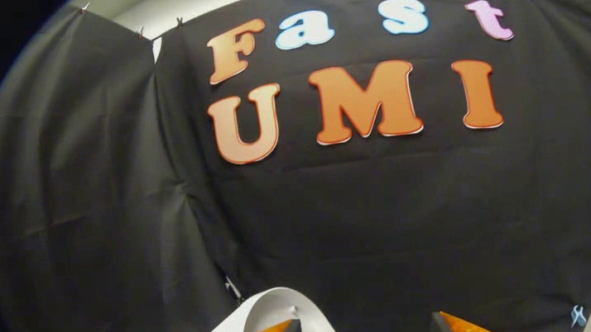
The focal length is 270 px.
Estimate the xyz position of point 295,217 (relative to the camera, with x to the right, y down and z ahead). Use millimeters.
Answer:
(-5, 221, 1010)

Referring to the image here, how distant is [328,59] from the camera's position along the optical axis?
1.013 metres

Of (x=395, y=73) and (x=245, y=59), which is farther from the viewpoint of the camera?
(x=245, y=59)

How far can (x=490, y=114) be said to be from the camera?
81.9 centimetres

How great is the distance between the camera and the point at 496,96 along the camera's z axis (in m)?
0.818

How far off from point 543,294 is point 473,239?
0.511 meters

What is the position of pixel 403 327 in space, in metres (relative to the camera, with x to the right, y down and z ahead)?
(0.419, 0.767, 0.867)

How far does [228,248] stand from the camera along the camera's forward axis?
1112mm

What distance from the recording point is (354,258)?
36.78 inches

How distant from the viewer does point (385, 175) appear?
90.6cm

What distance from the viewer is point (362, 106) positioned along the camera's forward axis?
3.123 feet

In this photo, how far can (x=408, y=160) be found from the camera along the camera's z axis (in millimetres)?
887

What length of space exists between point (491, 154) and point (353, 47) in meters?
0.719

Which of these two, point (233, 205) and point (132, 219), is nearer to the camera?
point (132, 219)

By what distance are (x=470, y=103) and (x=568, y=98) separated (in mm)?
531

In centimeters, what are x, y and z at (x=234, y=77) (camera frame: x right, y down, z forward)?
(-28.5, -45.3, 112.6)

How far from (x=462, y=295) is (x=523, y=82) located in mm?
1067

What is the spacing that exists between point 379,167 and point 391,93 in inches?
12.73

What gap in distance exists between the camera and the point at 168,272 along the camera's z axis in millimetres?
860

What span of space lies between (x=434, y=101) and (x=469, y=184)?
0.379 metres

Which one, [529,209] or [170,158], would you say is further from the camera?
[170,158]
